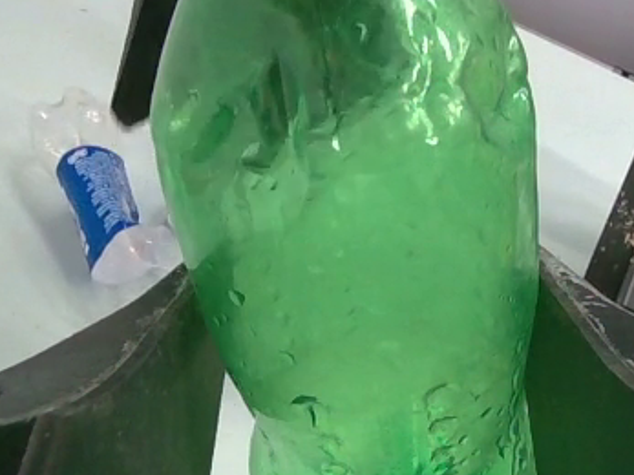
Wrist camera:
[request] does moving the green bottle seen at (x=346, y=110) to the blue label mean bringing it closer to the camera or farther from the camera?
A: farther
B: closer
[reply] A: farther
[request] Horizontally in the photo, is the path from the green bottle to the blue label to the right or to the left?
A: right
B: left
[reply] B: left
[request] Hey, can you tell me if the blue label is wider than 27 millimeters?
A: Yes
B: No
[reply] A: Yes
